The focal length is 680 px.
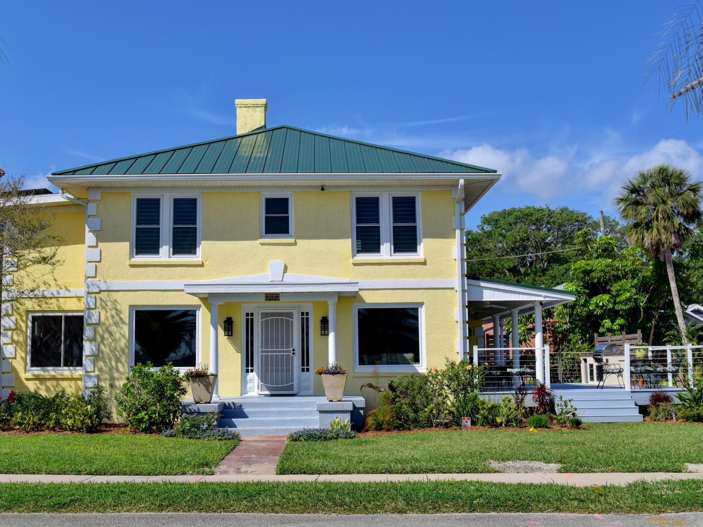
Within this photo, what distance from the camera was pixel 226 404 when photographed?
15.0 meters

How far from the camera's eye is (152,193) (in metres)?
16.6

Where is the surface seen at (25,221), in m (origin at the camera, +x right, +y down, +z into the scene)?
(-7.58, -0.98, 15.75)

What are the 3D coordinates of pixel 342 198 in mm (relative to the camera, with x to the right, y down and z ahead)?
(-231, -1587, 16744)

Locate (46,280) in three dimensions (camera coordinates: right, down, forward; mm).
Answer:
(-7552, 416, 16765)

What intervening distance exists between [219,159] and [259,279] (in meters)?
3.28

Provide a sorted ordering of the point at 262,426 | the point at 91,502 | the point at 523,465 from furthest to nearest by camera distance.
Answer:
the point at 262,426, the point at 523,465, the point at 91,502

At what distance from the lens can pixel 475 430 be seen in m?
14.5

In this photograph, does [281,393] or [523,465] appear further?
[281,393]

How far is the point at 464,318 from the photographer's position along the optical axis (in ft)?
53.7

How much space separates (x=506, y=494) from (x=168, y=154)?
12.5 metres

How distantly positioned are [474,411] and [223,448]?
580cm

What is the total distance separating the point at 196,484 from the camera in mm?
8908

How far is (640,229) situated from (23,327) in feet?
75.4

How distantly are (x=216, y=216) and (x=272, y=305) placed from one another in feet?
8.43

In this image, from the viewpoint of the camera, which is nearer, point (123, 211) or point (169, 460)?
point (169, 460)

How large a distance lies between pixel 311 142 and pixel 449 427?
824 centimetres

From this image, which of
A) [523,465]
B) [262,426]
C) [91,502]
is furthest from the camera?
[262,426]

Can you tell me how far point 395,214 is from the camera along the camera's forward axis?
1687 cm

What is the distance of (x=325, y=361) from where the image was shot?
16.4 meters

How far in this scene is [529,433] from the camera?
13682mm

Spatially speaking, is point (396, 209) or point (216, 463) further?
point (396, 209)

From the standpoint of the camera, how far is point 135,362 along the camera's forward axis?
627 inches
